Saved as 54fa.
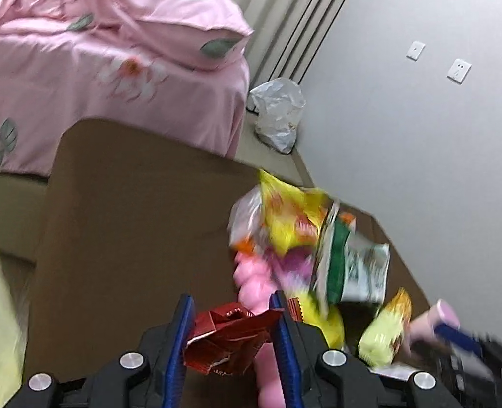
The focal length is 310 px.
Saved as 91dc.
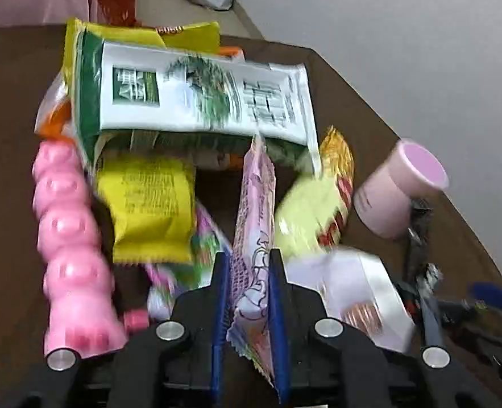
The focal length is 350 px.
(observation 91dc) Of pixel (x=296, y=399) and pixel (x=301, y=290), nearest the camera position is pixel (x=296, y=399).
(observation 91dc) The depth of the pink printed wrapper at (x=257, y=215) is 134 millimetres.
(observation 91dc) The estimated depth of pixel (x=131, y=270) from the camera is 176 millimetres.
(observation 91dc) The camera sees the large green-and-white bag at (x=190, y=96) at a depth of 191 millimetres.
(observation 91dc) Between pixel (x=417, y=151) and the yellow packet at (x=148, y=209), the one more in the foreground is the yellow packet at (x=148, y=209).
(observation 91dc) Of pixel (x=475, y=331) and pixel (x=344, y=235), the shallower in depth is pixel (x=475, y=331).
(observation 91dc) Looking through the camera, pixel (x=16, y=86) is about 223 millimetres away.
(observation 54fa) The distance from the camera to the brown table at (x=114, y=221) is 232 millimetres.
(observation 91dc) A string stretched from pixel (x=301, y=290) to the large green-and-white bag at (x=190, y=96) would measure 135 millimetres.
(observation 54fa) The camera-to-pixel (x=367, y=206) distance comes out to 1225 millimetres.
